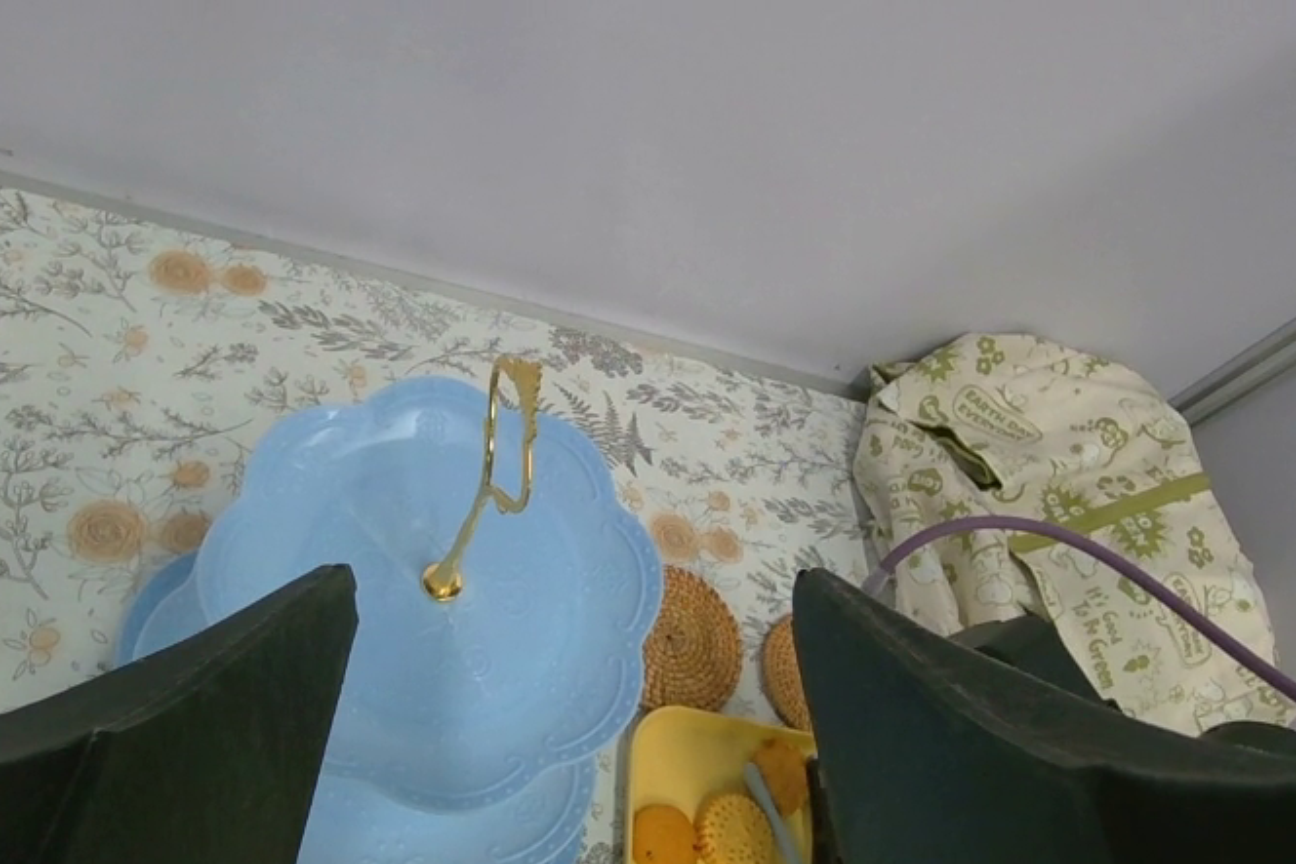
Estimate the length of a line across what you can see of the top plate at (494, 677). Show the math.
Physical span ~ 15.2 cm
Edges: (307, 410), (575, 758)
Apparent span = sqrt((575 - 307)**2 + (758 - 410)**2) = 439 px
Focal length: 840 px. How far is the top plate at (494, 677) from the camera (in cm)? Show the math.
Distance = focal length * physical span / apparent span = 840 * 15.2 / 439 = 29.1 cm
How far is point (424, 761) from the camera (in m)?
0.260
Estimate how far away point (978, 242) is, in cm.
66.1
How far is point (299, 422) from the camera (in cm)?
29.6
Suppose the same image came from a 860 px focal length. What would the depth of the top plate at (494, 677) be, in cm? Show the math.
Distance = focal length * physical span / apparent span = 860 * 15.2 / 439 = 29.8 cm
